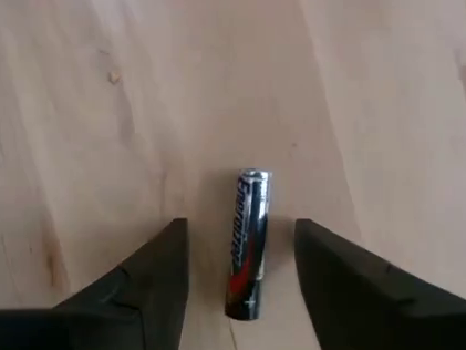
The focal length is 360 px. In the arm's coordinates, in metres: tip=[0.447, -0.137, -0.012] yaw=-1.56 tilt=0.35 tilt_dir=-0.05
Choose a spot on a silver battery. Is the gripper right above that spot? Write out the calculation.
Silver battery: pixel (246, 245)
Where the gripper would land: (247, 235)
Gap right in the picture ≈ -0.002 m
Gap up in the picture ≈ 0.000 m
Picture right, in the arm's axes = (cos(yaw), sin(yaw)) = (cos(-1.56), sin(-1.56)) = (0.011, -1.000)
Picture up, in the arm's axes = (-sin(yaw), cos(yaw)) = (1.000, 0.011)
Move = gap right × picture right + gap up × picture up = -0.002 × (0.011, -1.000) + 0.000 × (1.000, 0.011) = (0.000, 0.002) m
Target = tip + move = (0.447, -0.137) + (0.000, 0.002) = (0.447, -0.135) m
Distance to move = √(0.000² + 0.002²) = 0.002 m
Lined up (within 0.02 m)? 0.002 < 0.02, so yes
